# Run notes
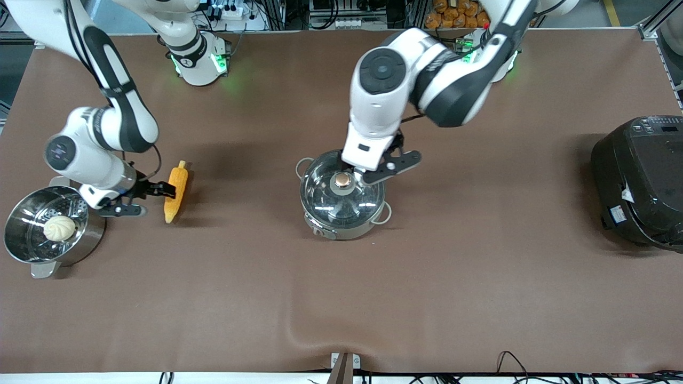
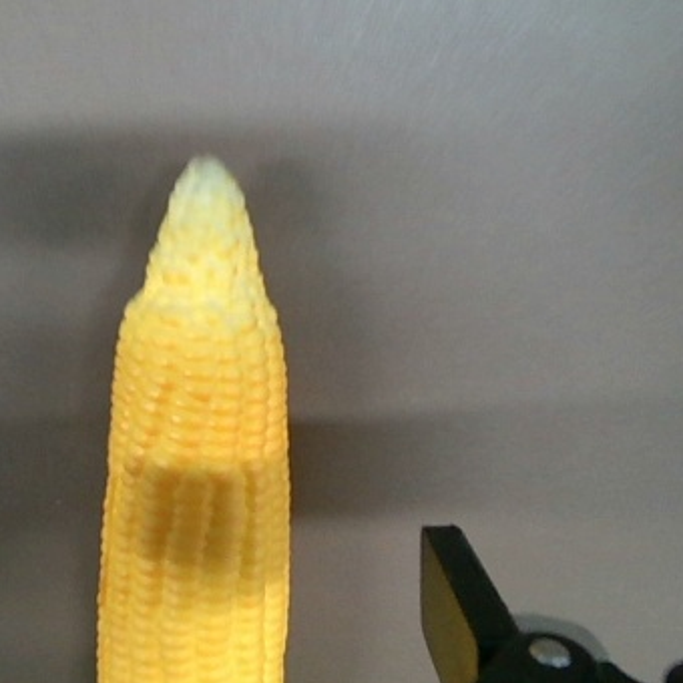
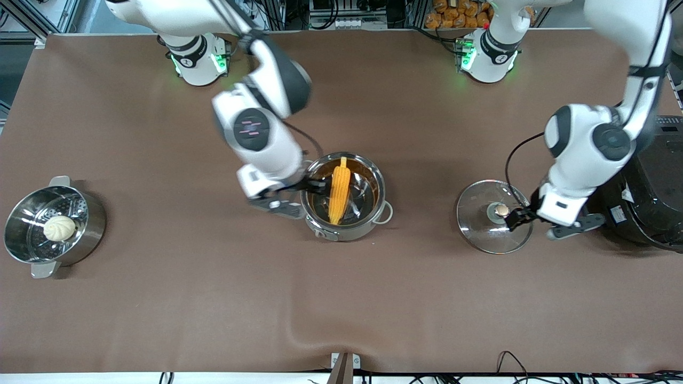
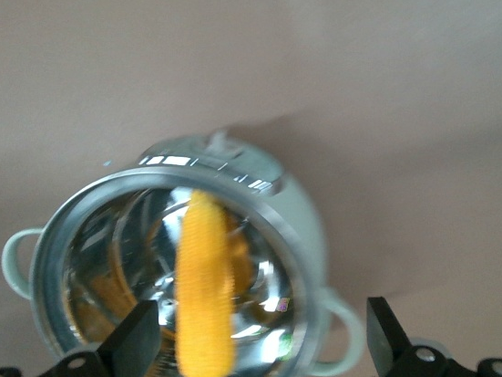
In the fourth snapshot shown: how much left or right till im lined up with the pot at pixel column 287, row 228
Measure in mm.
right by 11 mm
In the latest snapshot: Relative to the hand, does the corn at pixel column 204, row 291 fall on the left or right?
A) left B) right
A
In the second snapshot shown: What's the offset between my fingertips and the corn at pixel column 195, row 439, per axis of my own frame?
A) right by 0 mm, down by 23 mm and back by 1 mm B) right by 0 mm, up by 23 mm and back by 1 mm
B
